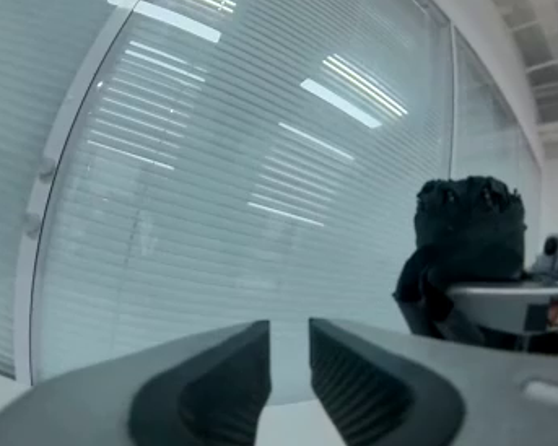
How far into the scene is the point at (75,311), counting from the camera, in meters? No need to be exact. 0.37
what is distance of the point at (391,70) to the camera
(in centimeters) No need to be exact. 70
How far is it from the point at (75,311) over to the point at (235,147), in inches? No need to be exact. 18
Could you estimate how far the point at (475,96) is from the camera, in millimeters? 1044
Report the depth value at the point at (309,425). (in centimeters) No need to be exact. 56
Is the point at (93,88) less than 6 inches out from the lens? No.
